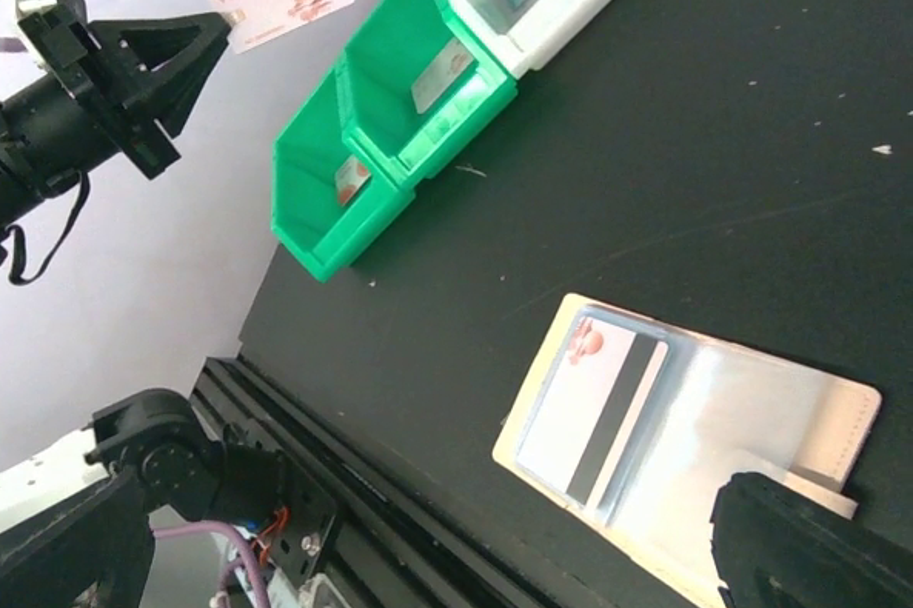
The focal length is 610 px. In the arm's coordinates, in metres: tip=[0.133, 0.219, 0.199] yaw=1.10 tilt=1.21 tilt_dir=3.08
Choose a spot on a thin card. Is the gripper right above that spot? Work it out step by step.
Thin card: at (271, 2)
Spot straight below the gripper: (845, 606)
Offset right in the image ≈ -0.156 m
Offset up in the image ≈ 0.346 m
Image right, in the arm's axes = (cos(yaw), sin(yaw)) = (cos(1.10), sin(1.10)) = (0.454, 0.891)
Image up, in the arm's axes = (-sin(yaw), cos(yaw)) = (-0.891, 0.454)
Move = offset right * image right + offset up * image up = -0.156 * (0.454, 0.891) + 0.346 * (-0.891, 0.454) = (-0.379, 0.018) m
Target = tip + move = (0.133, 0.219) + (-0.379, 0.018) = (-0.246, 0.237) m
Length of the move = sqrt((-0.379)^2 + 0.018^2) = 0.379 m
Lined up (within 0.02 m)? 0.379 >= 0.02, so no
